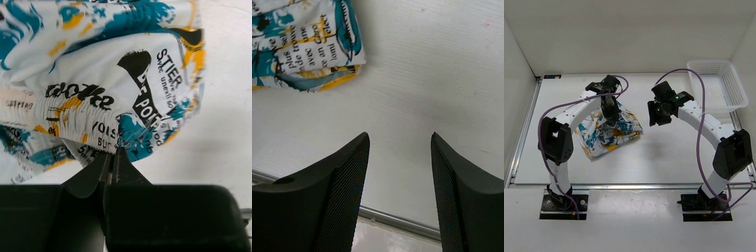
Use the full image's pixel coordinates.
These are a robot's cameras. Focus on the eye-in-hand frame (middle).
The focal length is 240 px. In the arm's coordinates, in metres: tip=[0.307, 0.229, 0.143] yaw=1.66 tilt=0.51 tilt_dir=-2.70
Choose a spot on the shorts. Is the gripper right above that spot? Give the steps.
Shorts: pixel (283, 30)
Spot straight below the gripper: (425, 81)
Gap right in the image ≈ -0.099 m
Gap up in the image ≈ 0.060 m
Image right, in the arm's axes = (cos(yaw), sin(yaw)) = (cos(1.66), sin(1.66)) = (-0.089, 0.996)
Image up, in the arm's axes = (-sin(yaw), cos(yaw)) = (-0.996, -0.089)
Move = gap right × image right + gap up × image up = -0.099 × (-0.089, 0.996) + 0.060 × (-0.996, -0.089) = (-0.051, -0.104) m
Goal = tip + move = (0.307, 0.229) + (-0.051, -0.104) = (0.256, 0.125) m
Length of the move = √((-0.051)² + (-0.104)²) = 0.116 m
Lined up (within 0.02 m)? 0.116 ≥ 0.02, so no
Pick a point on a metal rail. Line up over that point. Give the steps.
Metal rail: pixel (391, 219)
Spot straight below the gripper: (425, 81)
Gap right in the image ≈ -0.047 m
Gap up in the image ≈ -0.233 m
Image right, in the arm's axes = (cos(yaw), sin(yaw)) = (cos(1.66), sin(1.66)) = (-0.089, 0.996)
Image up, in the arm's axes = (-sin(yaw), cos(yaw)) = (-0.996, -0.089)
Move = gap right × image right + gap up × image up = -0.047 × (-0.089, 0.996) + (-0.233) × (-0.996, -0.089) = (0.236, -0.026) m
Goal = tip + move = (0.307, 0.229) + (0.236, -0.026) = (0.543, 0.203) m
Length of the move = √(0.236² + (-0.026)²) = 0.237 m
Lined up already (within 0.02 m)? 0.237 ≥ 0.02, so no
